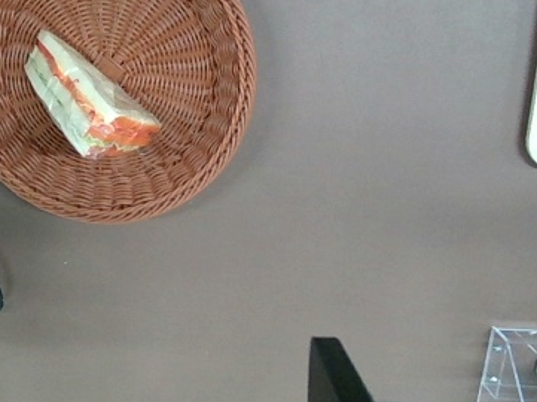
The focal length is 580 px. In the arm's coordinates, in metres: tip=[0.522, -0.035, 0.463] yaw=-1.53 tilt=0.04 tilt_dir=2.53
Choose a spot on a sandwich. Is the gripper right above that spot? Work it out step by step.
Sandwich: pixel (87, 99)
Where the gripper would land: (184, 125)
Error right in the picture ≈ -0.084 m
Error up in the picture ≈ 0.036 m
Picture right, in the arm's axes = (cos(yaw), sin(yaw)) = (cos(-1.53), sin(-1.53)) = (0.041, -0.999)
Picture up, in the arm's axes = (-sin(yaw), cos(yaw)) = (0.999, 0.041)
Move = error right * picture right + error up * picture up = -0.084 * (0.041, -0.999) + 0.036 * (0.999, 0.041) = (0.033, 0.085) m
Goal = tip + move = (0.522, -0.035) + (0.033, 0.085) = (0.555, 0.050) m
Length of the move = sqrt(0.033^2 + 0.085^2) = 0.091 m
Lined up (within 0.02 m)? 0.091 >= 0.02, so no
